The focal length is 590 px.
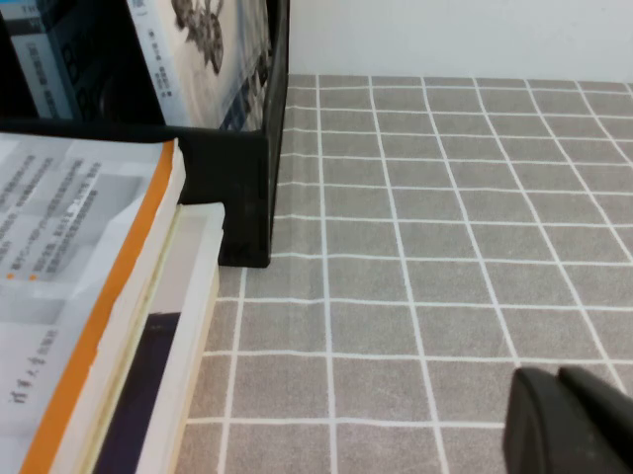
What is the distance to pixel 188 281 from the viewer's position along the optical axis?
0.914ft

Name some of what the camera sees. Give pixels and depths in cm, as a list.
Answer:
- stand [242, 189]: 31.5 cm
- top book [78, 286]: 23.3 cm

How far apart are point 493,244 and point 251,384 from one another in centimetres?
19.1

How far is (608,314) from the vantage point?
0.345 metres

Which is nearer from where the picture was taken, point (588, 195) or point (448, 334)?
point (448, 334)

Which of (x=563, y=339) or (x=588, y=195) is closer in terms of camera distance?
(x=563, y=339)

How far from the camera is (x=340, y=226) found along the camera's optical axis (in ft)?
1.297

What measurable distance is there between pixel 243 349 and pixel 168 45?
157 mm

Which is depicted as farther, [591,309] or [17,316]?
[591,309]

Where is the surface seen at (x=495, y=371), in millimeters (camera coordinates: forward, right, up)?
(310, 96, -65)

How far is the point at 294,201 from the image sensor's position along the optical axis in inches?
16.28

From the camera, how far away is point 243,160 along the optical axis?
30.3cm

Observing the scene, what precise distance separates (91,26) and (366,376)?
26.7cm

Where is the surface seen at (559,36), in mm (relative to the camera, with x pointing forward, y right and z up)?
(561, 234, 196)

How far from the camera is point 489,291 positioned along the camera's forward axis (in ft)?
1.164

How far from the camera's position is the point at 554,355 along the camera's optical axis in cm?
32.0

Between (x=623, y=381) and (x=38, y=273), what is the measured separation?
0.285 metres

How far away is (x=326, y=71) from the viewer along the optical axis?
0.575 metres
